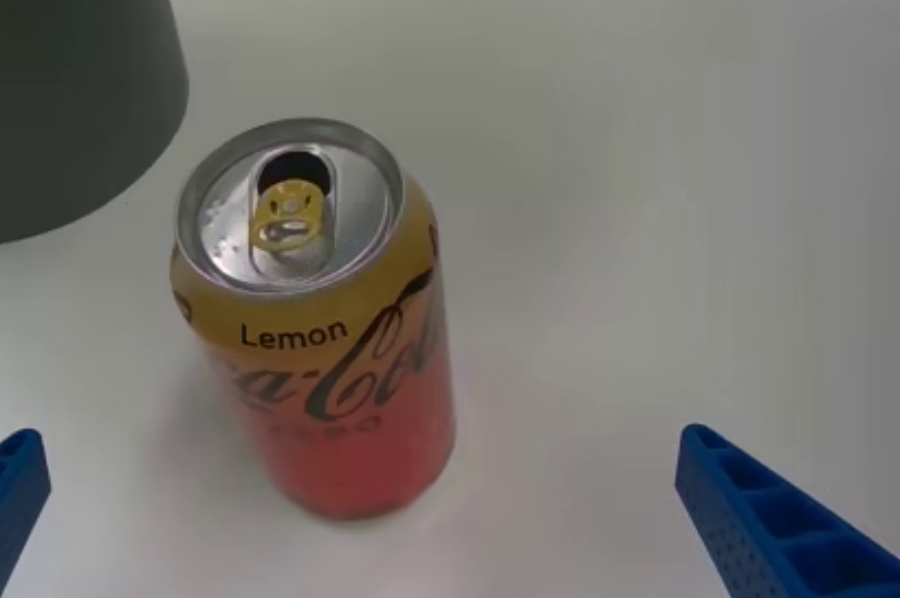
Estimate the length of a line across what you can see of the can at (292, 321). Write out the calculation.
Physical size ≈ 6.2 cm
Edge pixels: (196, 331), (444, 307)
Size in pixels = √((444 - 196)² + (331 - 307)²) = 249 px
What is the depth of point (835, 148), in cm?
35.1
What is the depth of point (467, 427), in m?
0.294
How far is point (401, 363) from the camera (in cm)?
21.1
